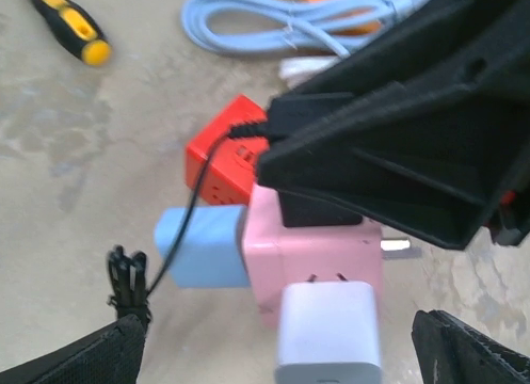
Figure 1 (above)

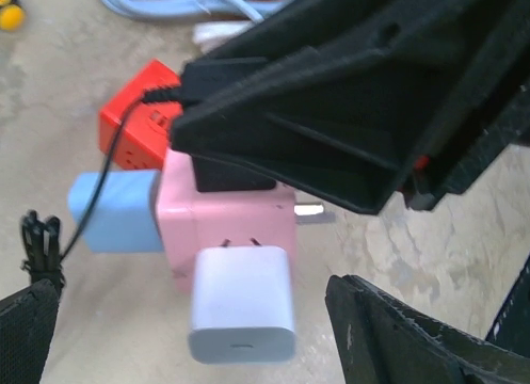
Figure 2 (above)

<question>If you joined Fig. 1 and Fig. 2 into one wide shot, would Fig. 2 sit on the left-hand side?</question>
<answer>no</answer>
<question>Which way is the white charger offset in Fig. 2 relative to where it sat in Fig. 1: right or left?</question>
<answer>left</answer>
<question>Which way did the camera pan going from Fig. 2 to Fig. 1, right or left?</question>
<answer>left</answer>
